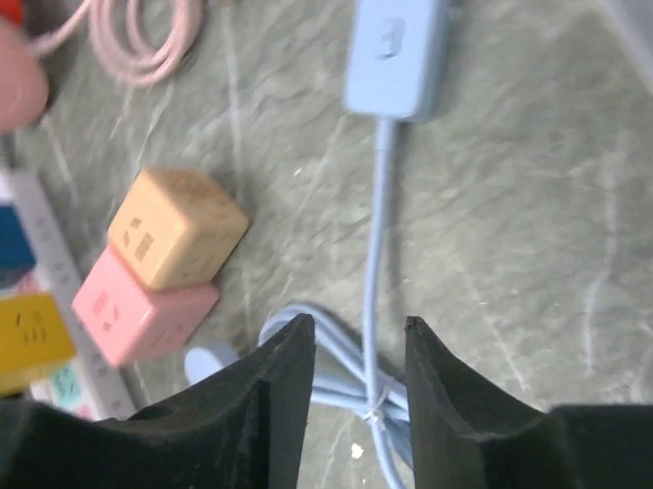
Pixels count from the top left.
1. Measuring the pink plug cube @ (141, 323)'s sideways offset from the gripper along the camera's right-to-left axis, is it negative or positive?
positive
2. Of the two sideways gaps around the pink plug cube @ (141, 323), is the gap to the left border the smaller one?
yes
